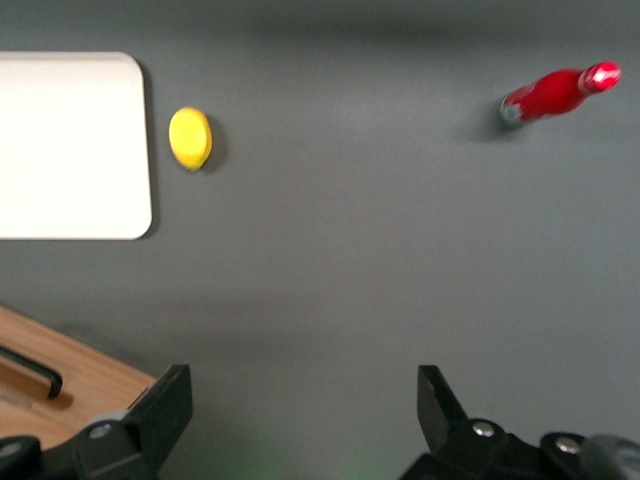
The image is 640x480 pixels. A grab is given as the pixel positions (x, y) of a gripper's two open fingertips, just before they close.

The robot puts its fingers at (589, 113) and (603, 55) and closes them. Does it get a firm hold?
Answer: Yes

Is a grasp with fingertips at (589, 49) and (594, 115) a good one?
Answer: Yes

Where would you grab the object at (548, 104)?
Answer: [[580, 108], [589, 57]]

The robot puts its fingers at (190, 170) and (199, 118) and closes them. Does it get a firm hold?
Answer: No

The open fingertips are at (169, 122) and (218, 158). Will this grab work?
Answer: Yes

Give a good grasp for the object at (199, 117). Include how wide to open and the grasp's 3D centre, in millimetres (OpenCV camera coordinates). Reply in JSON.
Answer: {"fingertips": [[166, 138], [223, 144]], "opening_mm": 85, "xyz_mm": [-193, -147, 572]}

